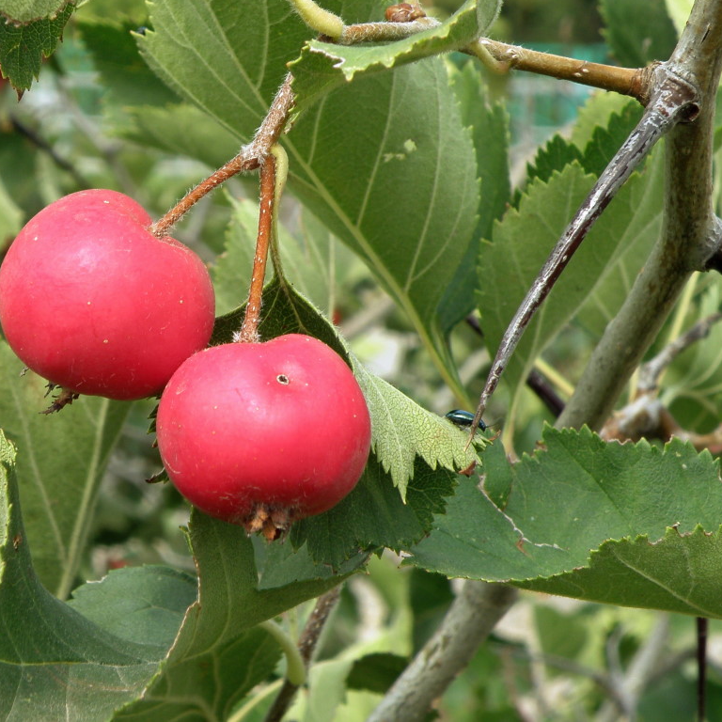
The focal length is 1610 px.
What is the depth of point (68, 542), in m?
0.210
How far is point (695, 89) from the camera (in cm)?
14.5
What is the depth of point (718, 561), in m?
0.155
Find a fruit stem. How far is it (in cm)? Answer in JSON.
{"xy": [259, 252], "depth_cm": 14.9}
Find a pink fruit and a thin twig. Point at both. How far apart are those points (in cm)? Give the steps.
Pink fruit: pixel (103, 297), depth ≈ 14.5 cm
Thin twig: pixel (587, 212), depth ≈ 13.7 cm
Difference in the image plane ≈ 4.2 cm
Depth difference = 14.5 − 13.7 = 0.8 cm
Straight-line distance = √(difference in the image plane² + depth difference²) = √(4.2² + 0.8²) = 4.3 cm
